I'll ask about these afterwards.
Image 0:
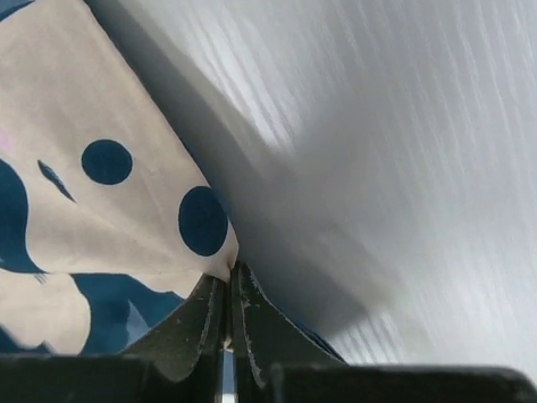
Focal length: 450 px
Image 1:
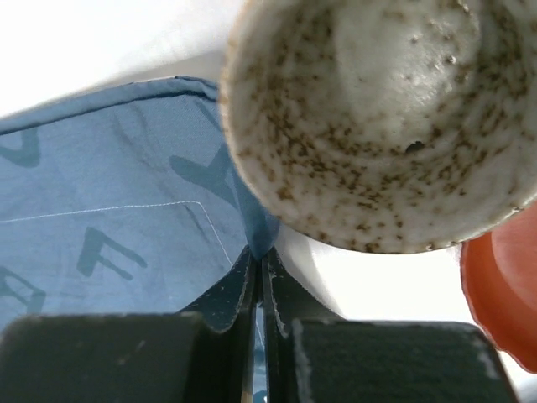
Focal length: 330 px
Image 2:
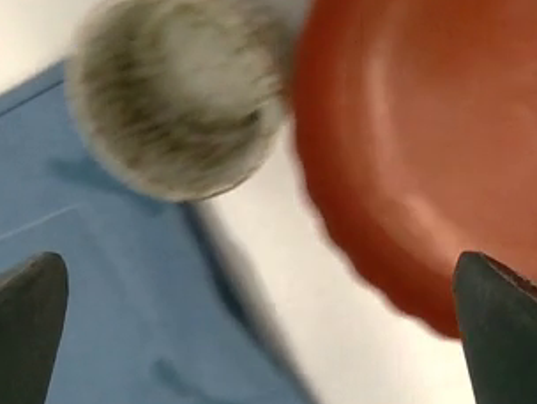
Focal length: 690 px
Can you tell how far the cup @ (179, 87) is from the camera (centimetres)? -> 25.3
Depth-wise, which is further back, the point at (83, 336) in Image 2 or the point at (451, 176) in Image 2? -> point at (83, 336) in Image 2
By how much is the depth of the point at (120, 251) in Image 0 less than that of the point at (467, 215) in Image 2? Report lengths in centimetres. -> 9.9
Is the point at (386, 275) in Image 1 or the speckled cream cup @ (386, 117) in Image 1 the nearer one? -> speckled cream cup @ (386, 117) in Image 1
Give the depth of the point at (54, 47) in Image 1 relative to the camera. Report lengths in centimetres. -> 11.9
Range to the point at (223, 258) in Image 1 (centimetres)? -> 16.7
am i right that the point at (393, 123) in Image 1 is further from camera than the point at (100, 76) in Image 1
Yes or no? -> no
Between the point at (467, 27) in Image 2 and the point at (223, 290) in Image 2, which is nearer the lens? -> point at (467, 27) in Image 2
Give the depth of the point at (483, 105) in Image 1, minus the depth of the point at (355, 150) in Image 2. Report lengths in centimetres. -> -15.7
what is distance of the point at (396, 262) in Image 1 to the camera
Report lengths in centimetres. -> 13.6
